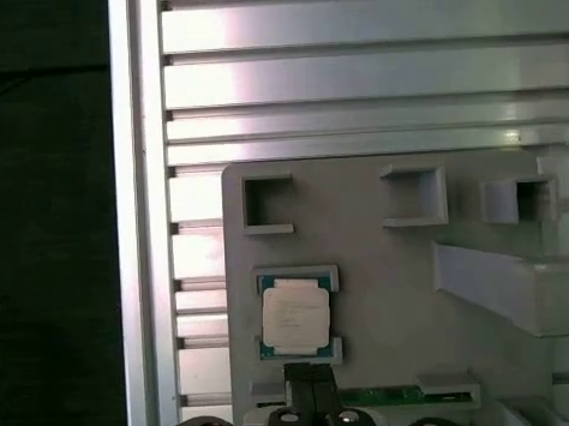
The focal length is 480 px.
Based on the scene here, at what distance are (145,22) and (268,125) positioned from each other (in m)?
0.12

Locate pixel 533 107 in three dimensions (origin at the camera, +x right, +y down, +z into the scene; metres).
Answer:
(0.176, -0.075, 0.334)

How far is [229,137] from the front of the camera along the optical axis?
0.34 metres

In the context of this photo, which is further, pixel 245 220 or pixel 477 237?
pixel 477 237

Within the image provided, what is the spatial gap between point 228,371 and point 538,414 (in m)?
0.21

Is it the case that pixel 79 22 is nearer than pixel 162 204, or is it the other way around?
pixel 162 204

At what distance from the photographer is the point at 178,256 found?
0.34 m

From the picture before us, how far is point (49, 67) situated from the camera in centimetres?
117.1

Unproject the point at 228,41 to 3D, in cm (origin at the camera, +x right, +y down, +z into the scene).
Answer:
(-4.0, -12.2, 33.4)

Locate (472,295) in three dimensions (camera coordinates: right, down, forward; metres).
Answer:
(0.105, 0.046, 0.268)

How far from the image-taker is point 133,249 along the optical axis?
33.3 centimetres

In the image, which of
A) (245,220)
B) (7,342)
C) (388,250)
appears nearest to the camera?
(245,220)

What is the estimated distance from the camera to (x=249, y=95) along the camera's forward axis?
1.096 feet

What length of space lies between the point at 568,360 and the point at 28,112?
1251 mm

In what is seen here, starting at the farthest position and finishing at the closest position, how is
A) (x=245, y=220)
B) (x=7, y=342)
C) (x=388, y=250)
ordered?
1. (x=7, y=342)
2. (x=388, y=250)
3. (x=245, y=220)

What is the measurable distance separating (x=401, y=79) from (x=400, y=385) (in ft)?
0.69

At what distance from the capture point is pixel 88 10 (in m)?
1.18

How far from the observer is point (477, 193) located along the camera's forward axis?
327mm

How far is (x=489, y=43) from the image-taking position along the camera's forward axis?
13.18 inches

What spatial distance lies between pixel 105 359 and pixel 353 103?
1.06 m

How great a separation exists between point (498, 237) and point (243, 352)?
19.2 cm

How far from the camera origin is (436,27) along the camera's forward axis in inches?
13.13

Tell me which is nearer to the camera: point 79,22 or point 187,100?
point 187,100
